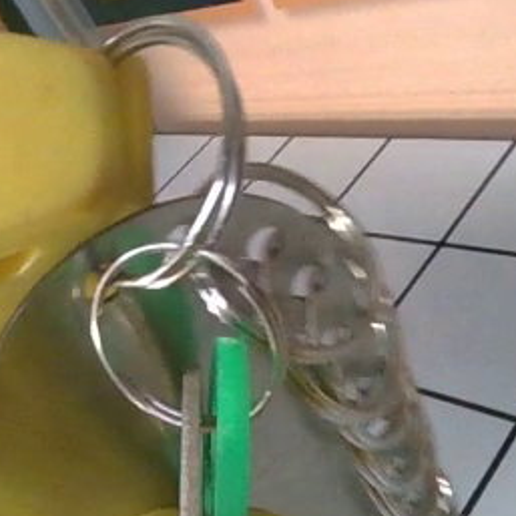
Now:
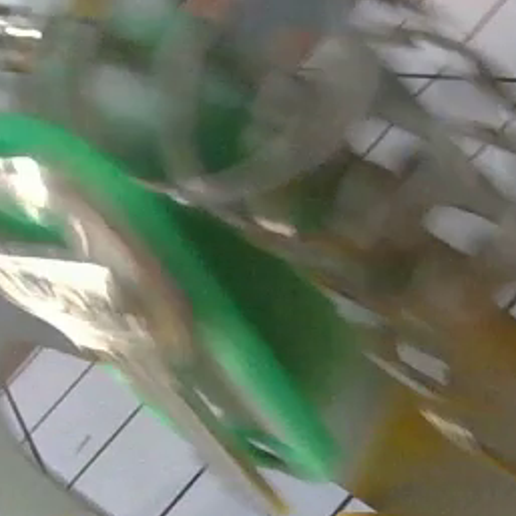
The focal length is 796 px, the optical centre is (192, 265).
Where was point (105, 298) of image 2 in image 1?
moved
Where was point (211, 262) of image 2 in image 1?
moved
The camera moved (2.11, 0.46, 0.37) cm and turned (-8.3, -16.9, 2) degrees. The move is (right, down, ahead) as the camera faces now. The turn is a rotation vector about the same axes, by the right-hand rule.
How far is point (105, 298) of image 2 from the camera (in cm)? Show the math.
In image 1: it moved, so can't triangulate
Depth ≈ 7.5 cm
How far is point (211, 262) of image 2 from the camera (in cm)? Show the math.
In image 1: it moved, so can't triangulate
Depth ≈ 7.1 cm
